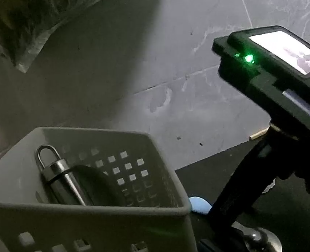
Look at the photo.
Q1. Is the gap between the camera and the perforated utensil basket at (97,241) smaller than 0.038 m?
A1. no

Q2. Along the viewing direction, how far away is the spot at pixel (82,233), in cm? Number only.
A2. 8.7

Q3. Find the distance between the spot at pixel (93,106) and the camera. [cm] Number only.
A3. 40.7

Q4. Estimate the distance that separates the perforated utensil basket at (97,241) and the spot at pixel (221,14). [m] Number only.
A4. 0.425

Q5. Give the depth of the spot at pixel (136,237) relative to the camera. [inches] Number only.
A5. 3.5

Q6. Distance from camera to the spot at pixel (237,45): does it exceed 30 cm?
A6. no

